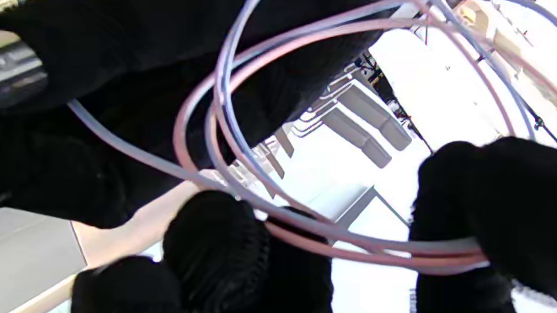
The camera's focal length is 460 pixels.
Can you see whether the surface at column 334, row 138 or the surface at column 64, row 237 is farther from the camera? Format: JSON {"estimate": "surface at column 334, row 138"}
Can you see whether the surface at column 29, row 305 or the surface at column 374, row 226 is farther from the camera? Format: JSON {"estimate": "surface at column 374, row 226"}
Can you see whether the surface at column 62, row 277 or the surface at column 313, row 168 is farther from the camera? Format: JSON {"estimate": "surface at column 313, row 168"}
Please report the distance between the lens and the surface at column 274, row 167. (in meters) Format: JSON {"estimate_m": 0.913}
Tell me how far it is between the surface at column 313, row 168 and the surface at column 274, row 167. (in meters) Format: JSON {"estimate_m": 0.122}
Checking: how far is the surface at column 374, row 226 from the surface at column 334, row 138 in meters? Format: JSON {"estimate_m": 0.254}
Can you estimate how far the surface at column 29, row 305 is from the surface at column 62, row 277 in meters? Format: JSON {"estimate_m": 0.044}
